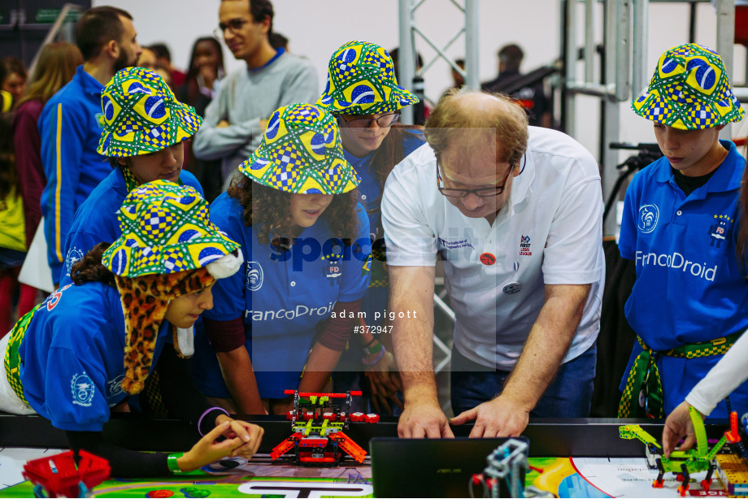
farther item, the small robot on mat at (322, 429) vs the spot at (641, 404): the spot at (641, 404)
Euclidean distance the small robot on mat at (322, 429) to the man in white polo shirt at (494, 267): 0.64 meters
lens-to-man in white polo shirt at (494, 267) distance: 2.66 meters
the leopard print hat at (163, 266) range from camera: 2.19 meters
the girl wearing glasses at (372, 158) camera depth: 2.79 meters
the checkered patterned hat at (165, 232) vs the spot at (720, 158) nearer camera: the checkered patterned hat at (165, 232)
